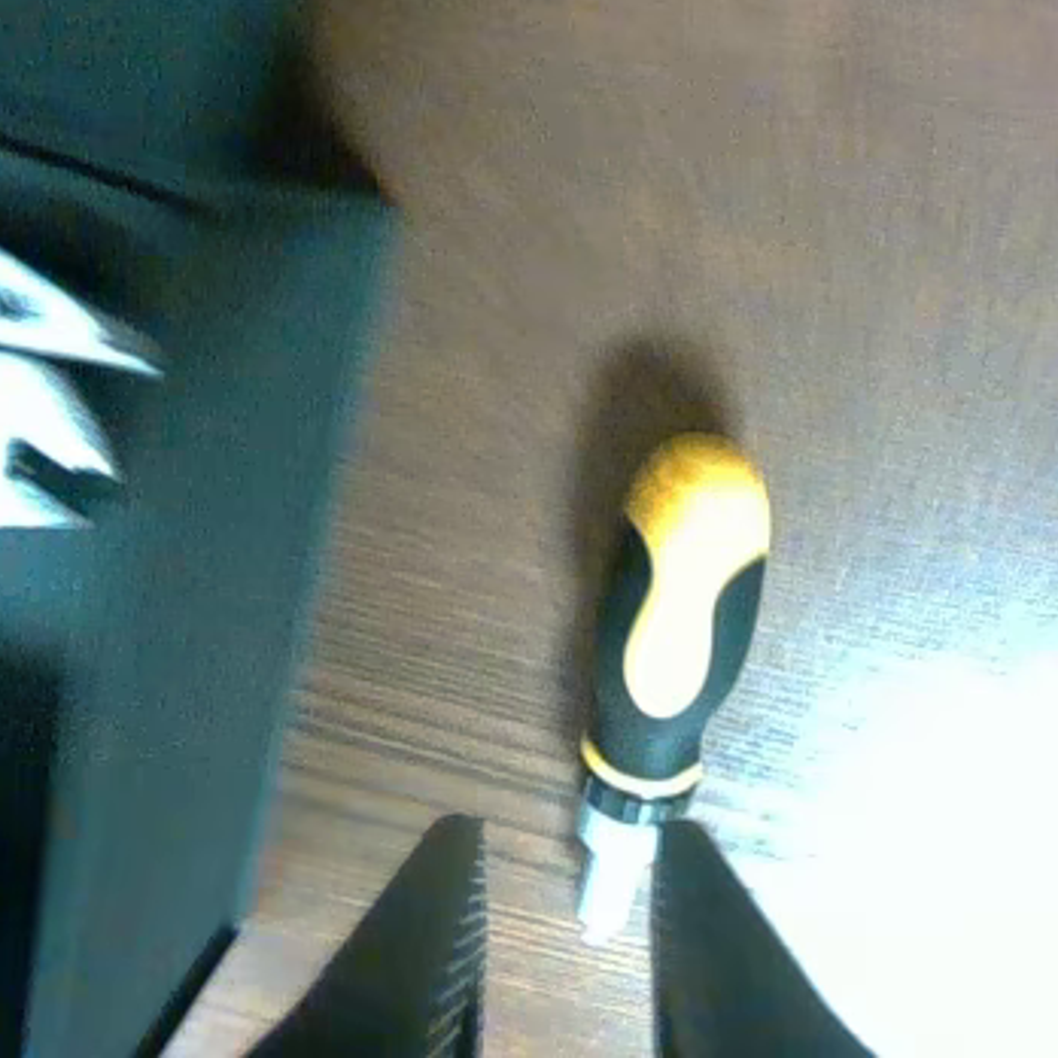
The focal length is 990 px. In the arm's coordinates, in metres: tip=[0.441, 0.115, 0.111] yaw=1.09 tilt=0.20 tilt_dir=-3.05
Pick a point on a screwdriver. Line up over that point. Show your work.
Screwdriver: pixel (685, 582)
Where the gripper would land: (620, 582)
Error right in the picture ~ 0.012 m
Error up in the picture ~ 0.002 m
Picture right, in the arm's axes = (cos(yaw), sin(yaw)) = (cos(1.09), sin(1.09)) = (0.462, 0.887)
Picture up, in the arm's axes = (-sin(yaw), cos(yaw)) = (-0.887, 0.462)
Move = error right * picture right + error up * picture up = 0.012 * (0.462, 0.887) + 0.002 * (-0.887, 0.462) = (0.004, 0.012) m
Goal = tip + move = (0.441, 0.115) + (0.004, 0.012) = (0.445, 0.127) m
Distance to move = sqrt(0.004**2 + 0.012**2) = 0.013 m
Lined up to begin with (within 0.02 m)? 0.013 < 0.02, so yes
